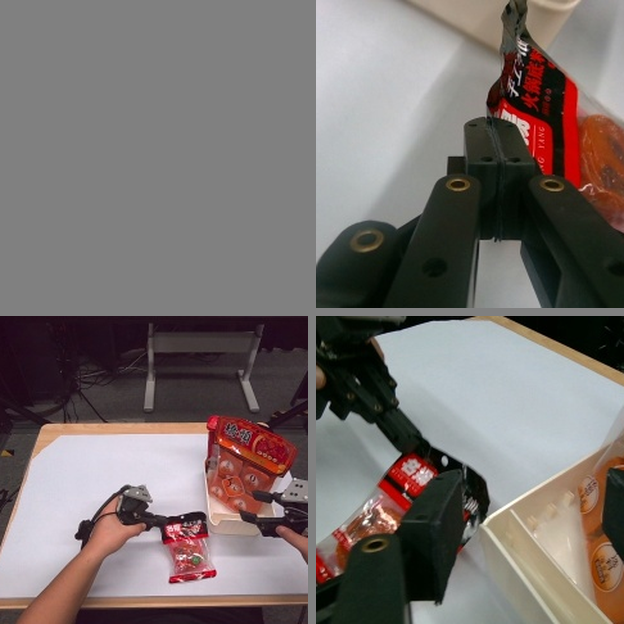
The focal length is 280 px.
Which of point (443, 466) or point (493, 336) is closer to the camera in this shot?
point (443, 466)

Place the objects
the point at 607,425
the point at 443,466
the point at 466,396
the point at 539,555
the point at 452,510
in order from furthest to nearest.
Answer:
the point at 466,396
the point at 607,425
the point at 443,466
the point at 539,555
the point at 452,510

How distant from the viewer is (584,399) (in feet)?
1.343

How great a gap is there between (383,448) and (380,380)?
104 mm

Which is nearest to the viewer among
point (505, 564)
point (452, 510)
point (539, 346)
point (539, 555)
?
point (452, 510)

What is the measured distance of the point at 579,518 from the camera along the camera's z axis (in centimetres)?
26.4

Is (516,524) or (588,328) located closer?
(516,524)

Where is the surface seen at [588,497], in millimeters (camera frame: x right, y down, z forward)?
(103, 24, 230)

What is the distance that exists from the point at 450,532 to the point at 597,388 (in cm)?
43.3

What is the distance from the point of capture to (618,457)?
0.673 feet

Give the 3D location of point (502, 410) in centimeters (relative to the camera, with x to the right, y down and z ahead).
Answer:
(4.8, -8.6, 39.9)

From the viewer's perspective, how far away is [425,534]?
2.69 inches

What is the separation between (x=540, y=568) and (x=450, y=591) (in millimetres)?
79

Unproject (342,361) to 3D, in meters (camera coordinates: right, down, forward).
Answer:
(-0.106, -0.092, 0.252)

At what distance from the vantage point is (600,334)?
4.893 ft

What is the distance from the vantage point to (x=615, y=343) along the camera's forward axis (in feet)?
5.453

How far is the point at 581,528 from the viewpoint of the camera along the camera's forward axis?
25.7 centimetres

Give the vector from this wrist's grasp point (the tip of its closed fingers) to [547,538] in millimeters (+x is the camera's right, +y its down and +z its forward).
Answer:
(48, 56, 143)

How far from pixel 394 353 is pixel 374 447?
0.804 feet

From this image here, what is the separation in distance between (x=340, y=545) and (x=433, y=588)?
20.8 centimetres

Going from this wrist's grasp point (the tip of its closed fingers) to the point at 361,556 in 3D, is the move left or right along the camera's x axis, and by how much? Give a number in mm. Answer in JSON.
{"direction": "left", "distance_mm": 48}

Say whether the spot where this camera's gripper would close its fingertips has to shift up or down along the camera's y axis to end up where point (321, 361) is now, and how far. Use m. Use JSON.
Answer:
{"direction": "up", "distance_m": 0.097}

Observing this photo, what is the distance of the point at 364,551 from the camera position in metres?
0.065

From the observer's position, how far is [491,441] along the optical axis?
35.5 centimetres

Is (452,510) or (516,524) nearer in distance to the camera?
(452,510)

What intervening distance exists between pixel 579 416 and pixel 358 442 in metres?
0.295

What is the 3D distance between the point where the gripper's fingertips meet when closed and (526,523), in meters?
0.146
